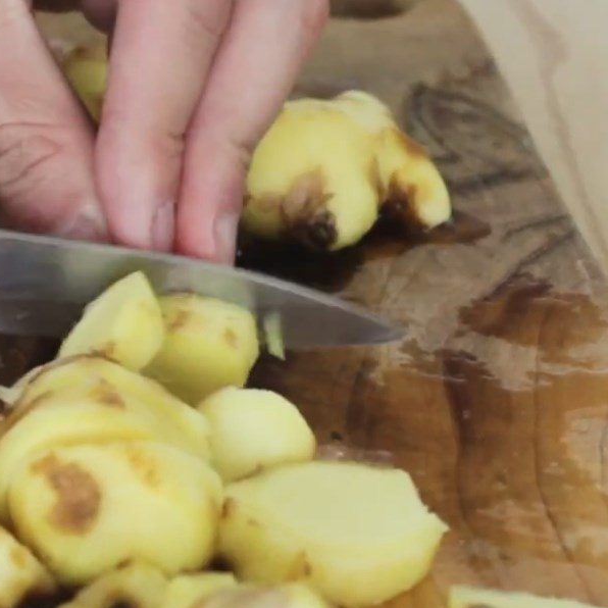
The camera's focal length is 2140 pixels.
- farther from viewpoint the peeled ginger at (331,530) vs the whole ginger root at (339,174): the whole ginger root
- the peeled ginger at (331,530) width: 25 mm
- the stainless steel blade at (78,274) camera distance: 439 mm
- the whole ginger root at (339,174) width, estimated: 44 mm
